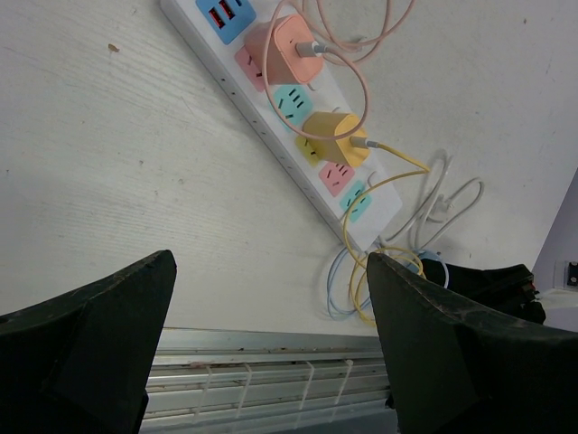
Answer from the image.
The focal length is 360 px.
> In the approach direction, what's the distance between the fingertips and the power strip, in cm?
17.7
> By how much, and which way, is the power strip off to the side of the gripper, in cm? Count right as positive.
-4.4
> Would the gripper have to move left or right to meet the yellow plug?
right
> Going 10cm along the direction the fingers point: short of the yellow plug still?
Yes.
